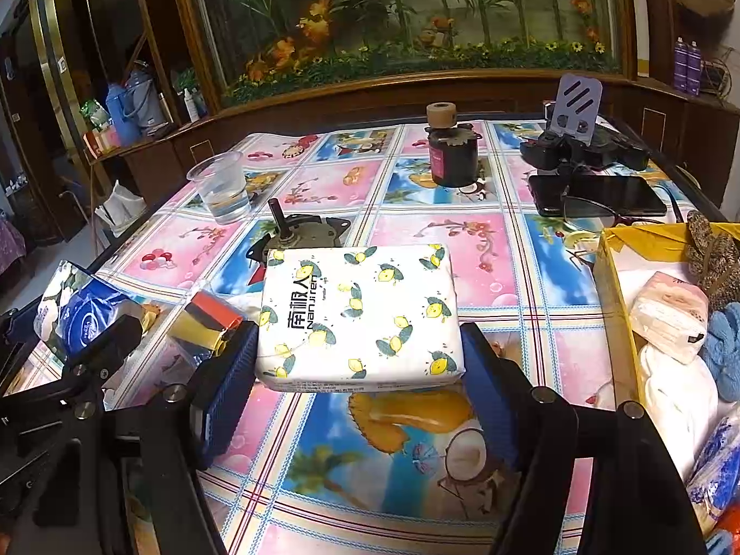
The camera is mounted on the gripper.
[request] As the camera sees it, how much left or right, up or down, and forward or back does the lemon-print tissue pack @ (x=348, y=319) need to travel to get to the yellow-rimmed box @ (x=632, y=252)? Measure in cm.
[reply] right: 21.7 centimeters, then up: 1.6 centimeters, then forward: 8.1 centimeters
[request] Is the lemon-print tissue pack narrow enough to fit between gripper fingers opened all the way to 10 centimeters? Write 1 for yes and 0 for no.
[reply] 1
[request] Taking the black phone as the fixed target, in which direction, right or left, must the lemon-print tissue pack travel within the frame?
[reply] right
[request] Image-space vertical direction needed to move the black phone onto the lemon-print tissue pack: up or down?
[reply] down
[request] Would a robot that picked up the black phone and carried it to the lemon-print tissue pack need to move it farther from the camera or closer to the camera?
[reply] closer
